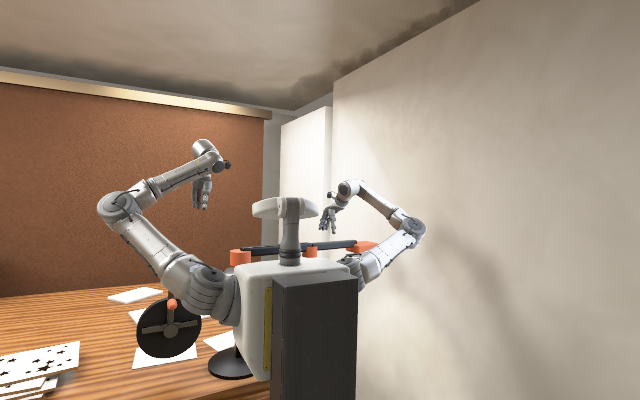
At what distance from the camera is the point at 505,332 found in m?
1.354

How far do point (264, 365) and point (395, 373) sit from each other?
139.7 cm

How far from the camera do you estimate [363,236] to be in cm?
223.4

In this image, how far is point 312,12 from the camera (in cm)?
175.3

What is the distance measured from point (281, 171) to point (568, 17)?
8.527 feet

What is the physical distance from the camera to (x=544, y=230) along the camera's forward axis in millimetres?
1227

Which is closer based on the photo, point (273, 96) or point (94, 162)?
point (94, 162)

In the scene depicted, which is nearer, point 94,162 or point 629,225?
point 629,225

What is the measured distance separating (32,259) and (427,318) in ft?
9.098

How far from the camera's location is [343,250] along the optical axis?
2.455 metres

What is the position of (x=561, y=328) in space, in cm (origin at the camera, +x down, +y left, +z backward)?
(46.4, -87.1, -117.3)

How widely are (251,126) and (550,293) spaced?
2672 mm

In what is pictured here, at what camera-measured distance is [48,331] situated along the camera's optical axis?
1722 millimetres

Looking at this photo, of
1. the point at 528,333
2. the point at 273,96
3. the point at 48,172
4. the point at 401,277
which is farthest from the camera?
the point at 273,96

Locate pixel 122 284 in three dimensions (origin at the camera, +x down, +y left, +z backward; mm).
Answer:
(693, 1621, -2669)

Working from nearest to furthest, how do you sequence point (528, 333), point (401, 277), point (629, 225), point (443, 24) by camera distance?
point (629, 225) → point (528, 333) → point (443, 24) → point (401, 277)

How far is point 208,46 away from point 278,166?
1.693 metres

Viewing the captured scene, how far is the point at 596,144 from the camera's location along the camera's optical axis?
3.571ft

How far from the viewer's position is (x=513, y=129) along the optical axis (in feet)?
4.376

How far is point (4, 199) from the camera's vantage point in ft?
7.573

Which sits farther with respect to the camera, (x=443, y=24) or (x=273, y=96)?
(x=273, y=96)

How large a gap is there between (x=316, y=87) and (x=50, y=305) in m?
2.586

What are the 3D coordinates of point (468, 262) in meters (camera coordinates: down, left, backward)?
(0.290, -0.690, -1.511)
